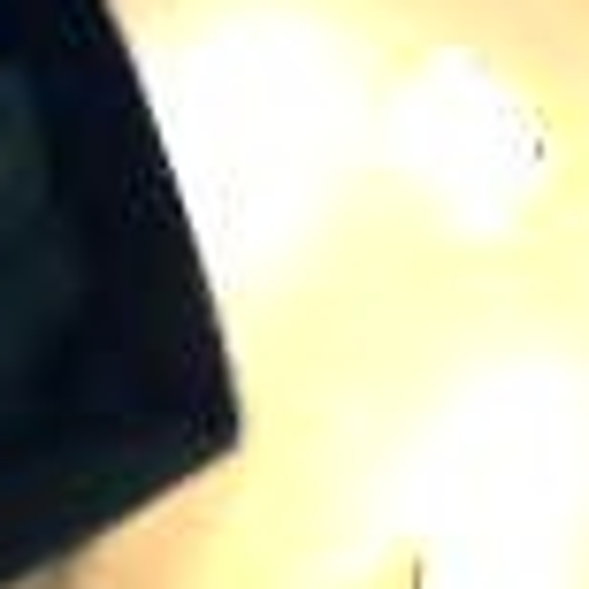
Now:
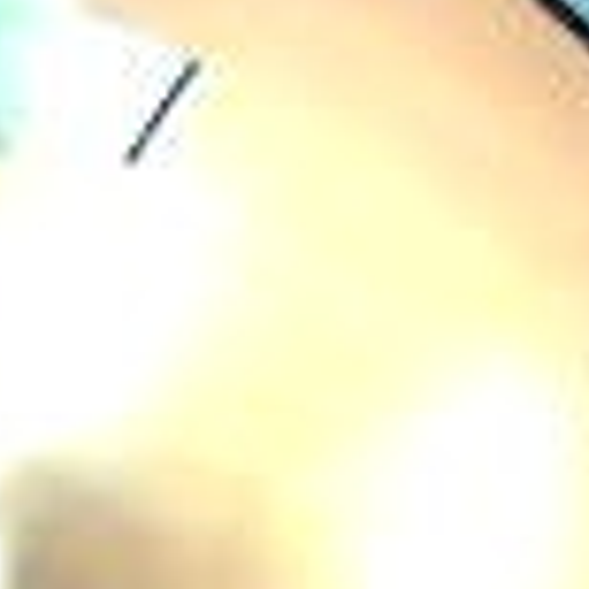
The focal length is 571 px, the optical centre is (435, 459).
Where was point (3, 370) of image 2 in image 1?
[341, 408]
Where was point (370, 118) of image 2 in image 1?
out of view
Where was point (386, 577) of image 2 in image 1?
out of view
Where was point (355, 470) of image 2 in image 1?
[551, 543]
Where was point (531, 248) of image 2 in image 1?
out of view
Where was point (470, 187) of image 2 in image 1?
out of view
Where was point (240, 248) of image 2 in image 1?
[534, 343]
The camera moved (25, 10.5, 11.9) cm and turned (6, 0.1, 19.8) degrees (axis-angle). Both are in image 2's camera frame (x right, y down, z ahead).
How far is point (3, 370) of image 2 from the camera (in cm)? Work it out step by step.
Same point in image 1: (341, 408)
Lens distortion: too large to triangulate
Estimated depth ≈ 37.4 cm
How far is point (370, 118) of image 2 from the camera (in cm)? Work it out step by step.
Same point in image 1: out of view, so can't triangulate
Estimated depth ≈ 61.4 cm
